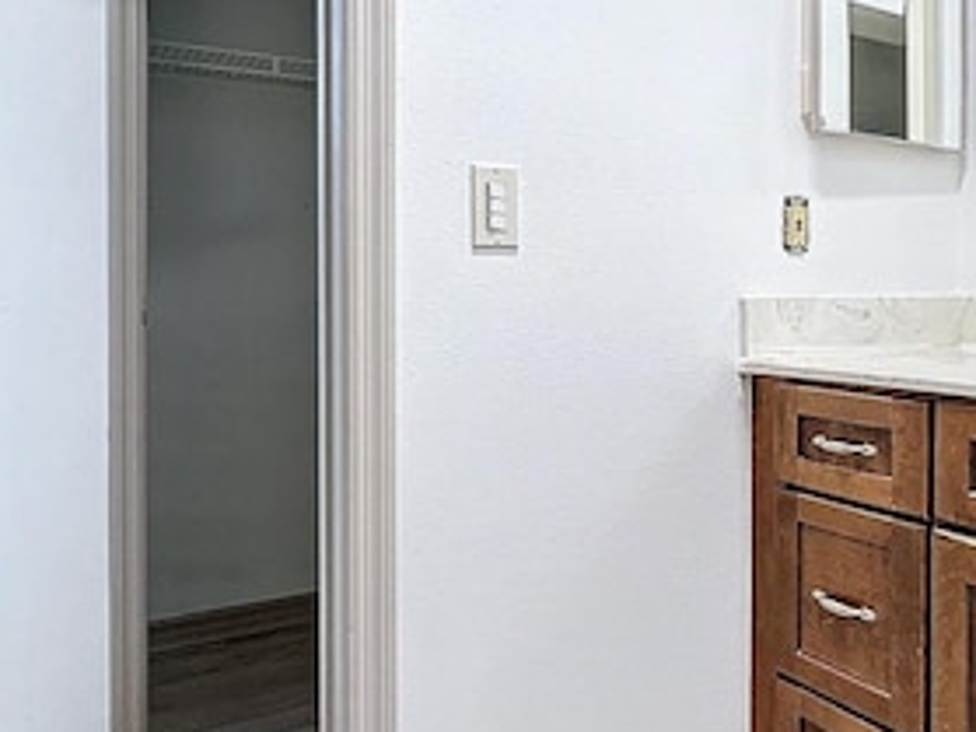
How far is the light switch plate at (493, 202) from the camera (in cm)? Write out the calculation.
Edge pixels: (493, 164), (493, 252)
Physical size ~ 12.8 cm
Apparent size = 252 - 164 = 88 px
Focal length ~ 1010 px
Distance = focal length * physical size / apparent size = 1010 * 12.8 / 88 = 146.9 cm
